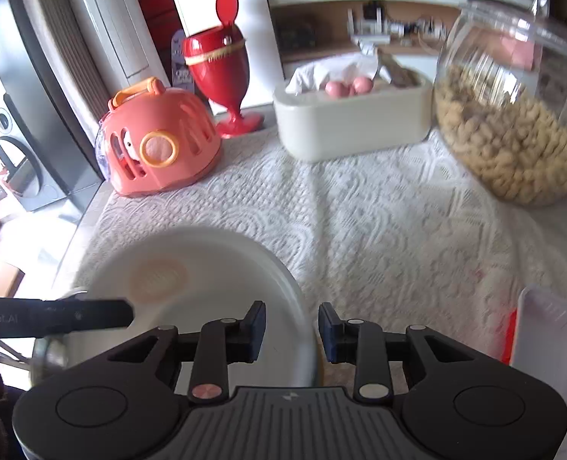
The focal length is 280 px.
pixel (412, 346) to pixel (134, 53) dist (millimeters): 1611
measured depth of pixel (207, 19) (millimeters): 1037
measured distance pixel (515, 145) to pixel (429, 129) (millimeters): 158
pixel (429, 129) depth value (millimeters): 377
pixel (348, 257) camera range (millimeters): 299
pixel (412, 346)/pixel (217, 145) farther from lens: pixel (217, 145)
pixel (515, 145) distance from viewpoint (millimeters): 236
